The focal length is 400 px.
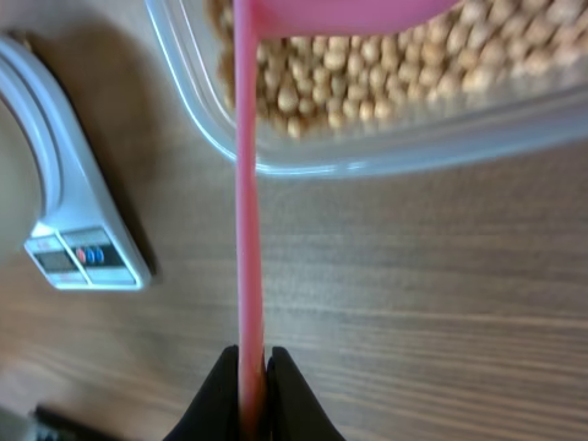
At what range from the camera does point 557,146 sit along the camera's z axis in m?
0.160

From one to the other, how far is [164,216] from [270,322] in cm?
10.7

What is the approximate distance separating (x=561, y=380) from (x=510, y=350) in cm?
2.4

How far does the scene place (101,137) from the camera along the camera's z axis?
27.7 centimetres

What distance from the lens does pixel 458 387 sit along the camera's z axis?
0.228 metres

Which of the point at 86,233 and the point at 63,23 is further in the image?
the point at 86,233

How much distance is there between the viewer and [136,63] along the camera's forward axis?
0.768 ft

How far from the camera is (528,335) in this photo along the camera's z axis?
197mm

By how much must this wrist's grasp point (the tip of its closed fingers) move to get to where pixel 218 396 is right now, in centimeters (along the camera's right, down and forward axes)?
(-0.4, -0.5, -2.7)

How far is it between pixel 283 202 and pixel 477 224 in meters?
0.099

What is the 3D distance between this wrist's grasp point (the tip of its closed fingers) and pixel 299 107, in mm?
92

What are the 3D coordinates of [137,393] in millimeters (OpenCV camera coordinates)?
(-175, 194, 427)

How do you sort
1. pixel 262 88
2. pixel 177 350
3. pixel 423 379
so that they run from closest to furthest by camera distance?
1. pixel 262 88
2. pixel 423 379
3. pixel 177 350

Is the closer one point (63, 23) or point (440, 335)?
point (440, 335)

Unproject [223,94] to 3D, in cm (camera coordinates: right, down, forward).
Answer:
(-2.6, -4.5, 14.2)

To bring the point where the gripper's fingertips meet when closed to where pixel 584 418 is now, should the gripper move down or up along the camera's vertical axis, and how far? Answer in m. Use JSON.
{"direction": "down", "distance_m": 0.060}

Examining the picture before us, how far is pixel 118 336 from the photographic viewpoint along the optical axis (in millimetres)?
390

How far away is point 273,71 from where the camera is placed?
142 mm

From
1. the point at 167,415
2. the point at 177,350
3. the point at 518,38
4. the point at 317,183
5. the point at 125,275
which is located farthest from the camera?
the point at 167,415

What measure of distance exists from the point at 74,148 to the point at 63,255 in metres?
0.121

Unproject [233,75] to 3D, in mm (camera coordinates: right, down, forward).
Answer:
(-22, -53, 142)

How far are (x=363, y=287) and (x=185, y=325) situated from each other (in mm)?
170

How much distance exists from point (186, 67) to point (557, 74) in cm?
11.3

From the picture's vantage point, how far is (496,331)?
0.669 ft

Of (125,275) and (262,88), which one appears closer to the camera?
(262,88)

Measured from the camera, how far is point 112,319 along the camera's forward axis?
38.2 cm

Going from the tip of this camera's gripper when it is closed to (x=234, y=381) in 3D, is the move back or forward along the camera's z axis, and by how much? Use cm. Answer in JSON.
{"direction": "back", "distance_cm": 2.2}
